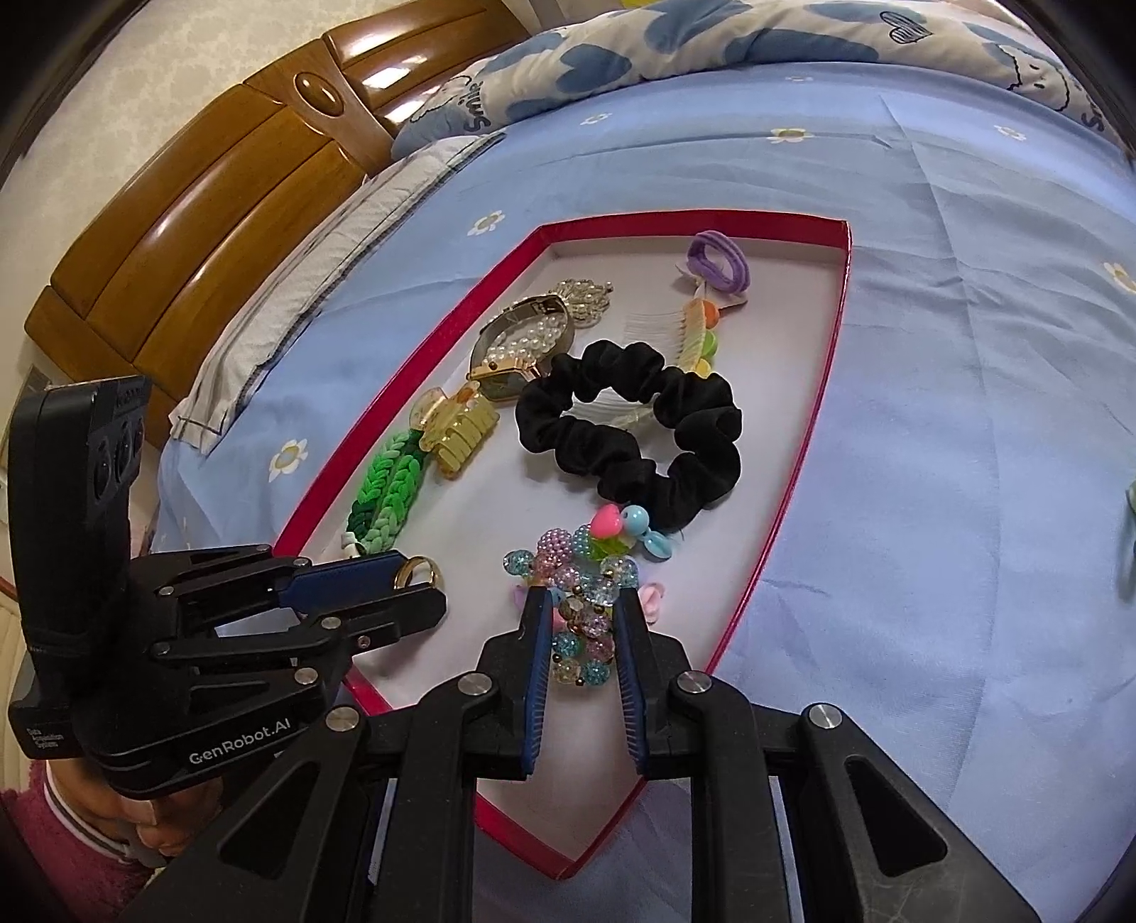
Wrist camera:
Scanning the photo from its right edge to its left, does the centre come after or before the red-rimmed tray at (774, 344)?
A: before B: after
B: after
Would turning the camera to the right make the red-rimmed tray at (774, 344) drift toward the edge of the frame?
A: no B: yes
A: no
